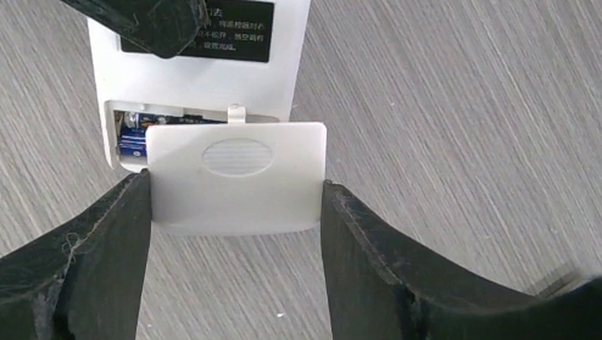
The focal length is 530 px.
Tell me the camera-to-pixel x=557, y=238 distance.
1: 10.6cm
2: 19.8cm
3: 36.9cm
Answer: 3
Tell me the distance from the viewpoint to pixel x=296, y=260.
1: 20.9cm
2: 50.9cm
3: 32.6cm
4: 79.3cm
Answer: 3
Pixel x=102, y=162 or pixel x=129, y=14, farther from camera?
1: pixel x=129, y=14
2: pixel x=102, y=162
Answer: 2
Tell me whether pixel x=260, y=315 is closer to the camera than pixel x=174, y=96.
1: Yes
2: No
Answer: 2
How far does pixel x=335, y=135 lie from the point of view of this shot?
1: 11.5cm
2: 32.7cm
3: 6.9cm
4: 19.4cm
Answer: 2
